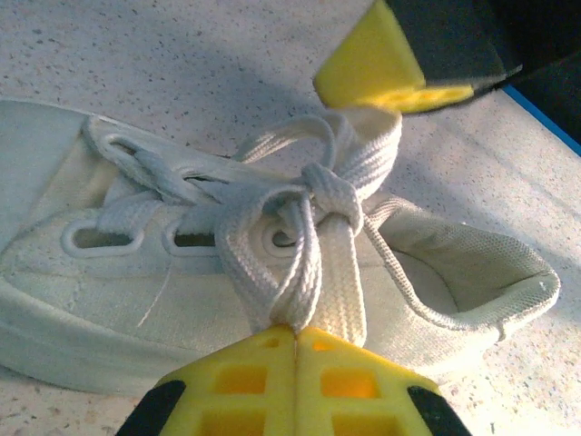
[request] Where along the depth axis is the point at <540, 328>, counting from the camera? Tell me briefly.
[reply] Relative to the camera, the point at <540, 328> sits at a depth of 26.4 centimeters.
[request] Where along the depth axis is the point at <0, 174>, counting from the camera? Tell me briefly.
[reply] Relative to the camera, the point at <0, 174> sits at a depth of 10.8 centimeters.
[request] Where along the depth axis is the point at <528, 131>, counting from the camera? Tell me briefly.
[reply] Relative to the camera, the point at <528, 131> sits at a depth of 47.7 centimeters.
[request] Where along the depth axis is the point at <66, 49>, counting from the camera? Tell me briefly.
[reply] Relative to the camera, the point at <66, 49> sits at a depth of 21.1 centimeters.
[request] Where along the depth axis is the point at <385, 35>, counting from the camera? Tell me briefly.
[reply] Relative to the camera, the point at <385, 35> sits at a depth of 12.2 centimeters.
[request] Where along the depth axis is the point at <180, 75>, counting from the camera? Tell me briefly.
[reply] Relative to the camera, the point at <180, 75> sits at a depth of 24.1 centimeters.
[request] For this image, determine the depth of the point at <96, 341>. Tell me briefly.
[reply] The point at <96, 341> has a depth from the camera of 10.7 centimeters.
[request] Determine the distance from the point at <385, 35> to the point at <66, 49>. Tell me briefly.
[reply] The distance separating the point at <385, 35> and the point at <66, 49> is roughly 19.4 centimeters.
